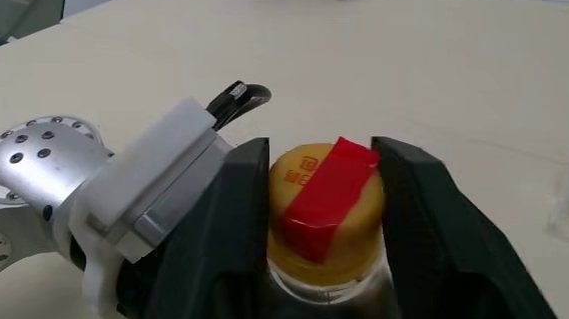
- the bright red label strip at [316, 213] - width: 0.01 metres
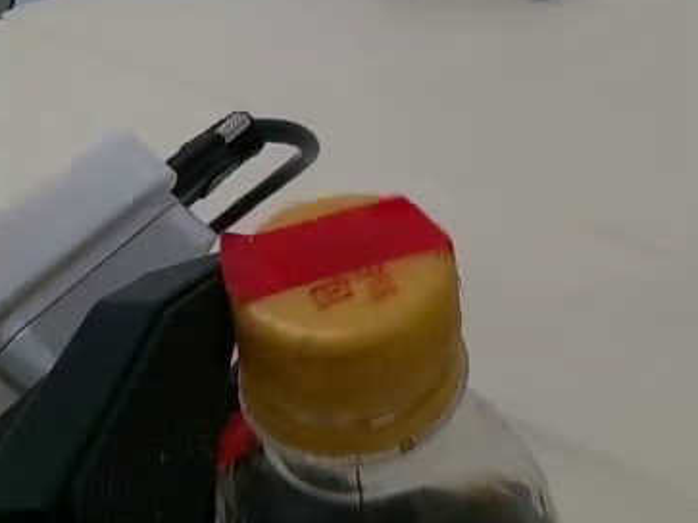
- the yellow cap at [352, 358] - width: 0.03 metres
